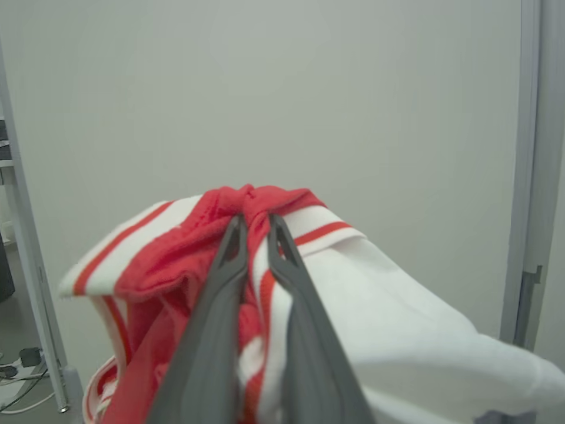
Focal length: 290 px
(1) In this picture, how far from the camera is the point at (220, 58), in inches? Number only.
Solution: 19.7
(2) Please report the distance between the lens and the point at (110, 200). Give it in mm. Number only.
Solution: 592
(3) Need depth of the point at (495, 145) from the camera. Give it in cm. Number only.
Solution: 48.8
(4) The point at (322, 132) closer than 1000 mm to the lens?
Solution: yes
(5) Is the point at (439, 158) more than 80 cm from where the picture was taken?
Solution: no
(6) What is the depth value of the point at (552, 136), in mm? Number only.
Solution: 476
